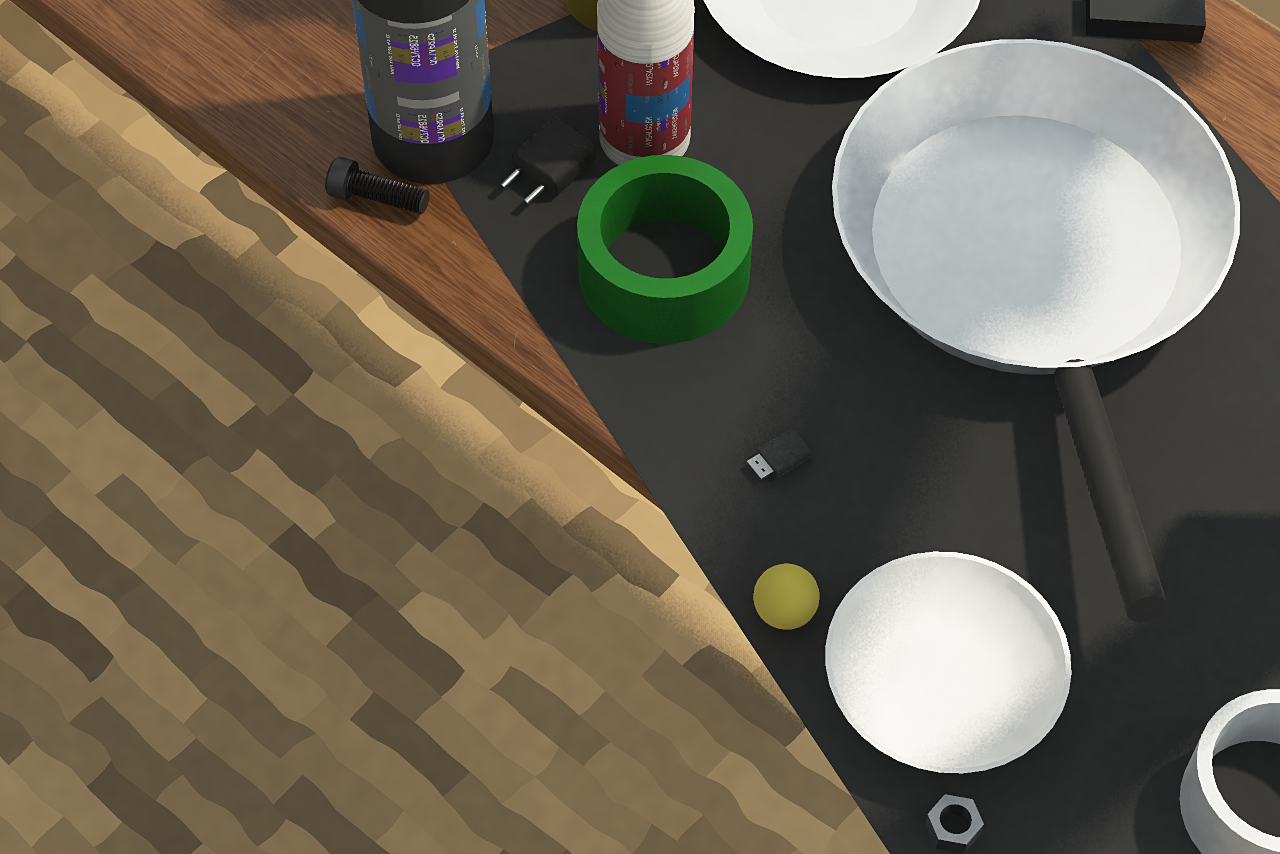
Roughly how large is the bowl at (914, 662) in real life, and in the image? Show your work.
Actual size ≈ 13.0 cm
Edges: (826, 662), (1070, 662)
Apparent size = 1070 − 826 = 244 px
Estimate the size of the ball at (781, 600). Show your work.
Actual size ≈ 3.5 cm
Edges: (763, 619), (809, 573)
Apparent size = √((809 − 763)² + (619 − 573)²) = 65 px
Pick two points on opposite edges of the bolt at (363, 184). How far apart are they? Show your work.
Actual size ≈ 6.3 cm
Edges: (327, 174), (427, 202)
Apparent size = √((427 − 327)² + (202 − 174)²) = 104 px
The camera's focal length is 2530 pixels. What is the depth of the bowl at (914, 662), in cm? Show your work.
Distance from the camera = focal length × actual size ÷ apparent size = 2530 × 13.0 ÷ 244 = 134.8 cm
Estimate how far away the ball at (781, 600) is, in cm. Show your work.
Distance from the camera = focal length × actual size ÷ apparent size = 2530 × 3.5 ÷ 65 = 136.2 cm
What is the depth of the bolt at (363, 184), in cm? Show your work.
Distance from the camera = focal length × actual size ÷ apparent size = 2530 × 6.3 ÷ 104 = 153.3 cm
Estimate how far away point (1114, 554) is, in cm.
134.5
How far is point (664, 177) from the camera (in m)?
1.499
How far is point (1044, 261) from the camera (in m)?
1.516
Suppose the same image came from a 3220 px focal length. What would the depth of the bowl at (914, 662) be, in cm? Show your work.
Distance from the camera = focal length × actual size ÷ apparent size = 3220 × 13.0 ÷ 244 = 171.6 cm
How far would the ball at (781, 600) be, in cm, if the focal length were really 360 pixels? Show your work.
Distance from the camera = focal length × actual size ÷ apparent size = 360 × 3.5 ÷ 65 = 19.4 cm
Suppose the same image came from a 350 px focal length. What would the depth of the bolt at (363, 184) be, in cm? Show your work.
Distance from the camera = focal length × actual size ÷ apparent size = 350 × 6.3 ÷ 104 = 21.2 cm
